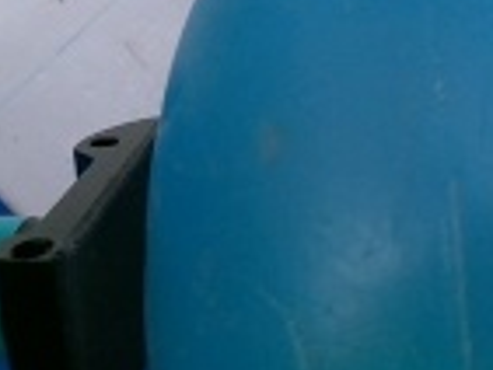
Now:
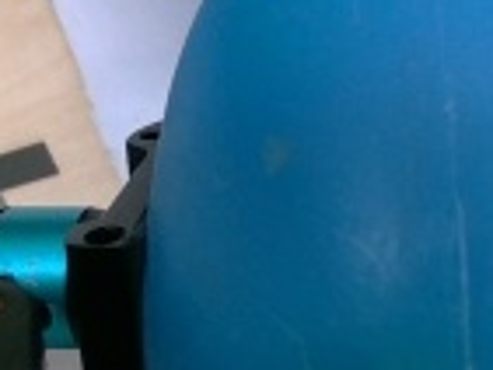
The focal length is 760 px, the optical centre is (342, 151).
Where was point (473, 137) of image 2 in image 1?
moved
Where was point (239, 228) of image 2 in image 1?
moved
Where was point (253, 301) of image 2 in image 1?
moved
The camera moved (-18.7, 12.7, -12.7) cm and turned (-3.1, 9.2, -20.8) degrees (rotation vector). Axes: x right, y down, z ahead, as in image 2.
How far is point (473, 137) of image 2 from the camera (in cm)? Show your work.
In image 1: it moved, so can't triangulate
Depth ~ 6.7 cm
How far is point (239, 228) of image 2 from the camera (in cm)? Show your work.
In image 1: it moved, so can't triangulate
Depth ~ 6.9 cm
